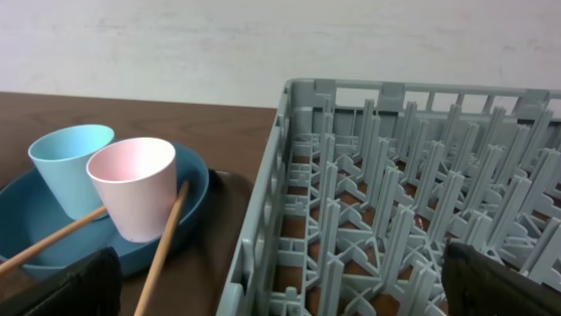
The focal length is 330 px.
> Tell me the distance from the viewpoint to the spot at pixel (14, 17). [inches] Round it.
23 inches
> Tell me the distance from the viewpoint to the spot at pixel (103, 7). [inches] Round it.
22 inches
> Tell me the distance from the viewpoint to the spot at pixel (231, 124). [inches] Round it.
22 inches
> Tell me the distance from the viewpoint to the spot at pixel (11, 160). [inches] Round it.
18 inches
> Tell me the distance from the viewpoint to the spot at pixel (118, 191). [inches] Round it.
11 inches
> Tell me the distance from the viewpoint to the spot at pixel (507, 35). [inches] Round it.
20 inches
